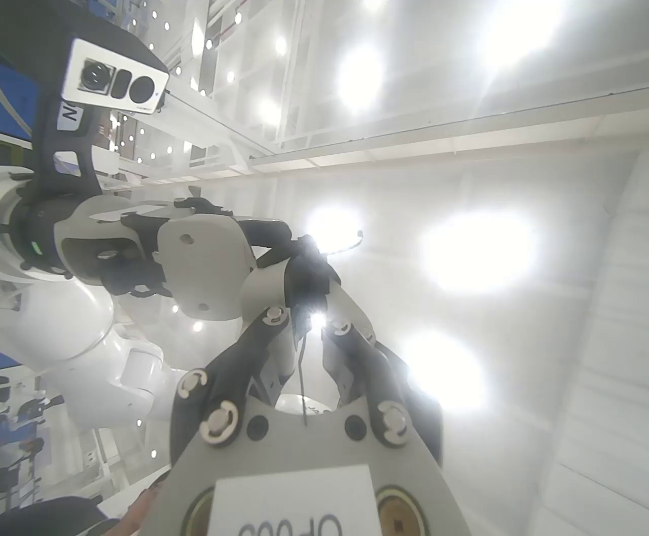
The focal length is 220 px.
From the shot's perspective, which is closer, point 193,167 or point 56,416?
point 56,416

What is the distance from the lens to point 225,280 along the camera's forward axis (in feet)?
0.448

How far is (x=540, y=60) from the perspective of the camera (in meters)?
2.320

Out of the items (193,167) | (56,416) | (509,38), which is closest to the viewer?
(509,38)

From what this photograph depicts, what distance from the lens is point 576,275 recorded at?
3228mm

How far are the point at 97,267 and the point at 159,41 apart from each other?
6.972m

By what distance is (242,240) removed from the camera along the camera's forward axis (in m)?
0.125

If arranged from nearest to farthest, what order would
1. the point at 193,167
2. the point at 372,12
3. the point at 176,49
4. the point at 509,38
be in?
the point at 509,38 → the point at 372,12 → the point at 176,49 → the point at 193,167

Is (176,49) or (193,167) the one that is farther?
(193,167)

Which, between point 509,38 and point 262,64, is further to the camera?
point 262,64

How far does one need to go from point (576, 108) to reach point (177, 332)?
7.639m

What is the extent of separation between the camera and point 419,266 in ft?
12.335

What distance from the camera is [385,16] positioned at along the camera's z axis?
124.99 inches

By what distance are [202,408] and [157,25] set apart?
711.6 cm

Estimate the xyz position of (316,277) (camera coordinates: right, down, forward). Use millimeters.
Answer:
(2, 6, 122)

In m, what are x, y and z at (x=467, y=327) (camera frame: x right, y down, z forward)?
(2.677, 1.055, 3.905)

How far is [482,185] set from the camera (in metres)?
3.230

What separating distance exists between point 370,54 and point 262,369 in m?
4.769

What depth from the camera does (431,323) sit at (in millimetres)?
4062

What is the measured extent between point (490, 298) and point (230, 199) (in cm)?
581.1

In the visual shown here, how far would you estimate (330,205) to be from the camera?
14.336 ft

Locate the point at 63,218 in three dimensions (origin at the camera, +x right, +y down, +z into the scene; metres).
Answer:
(-0.144, -0.028, 0.131)

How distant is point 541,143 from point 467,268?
5.981 feet
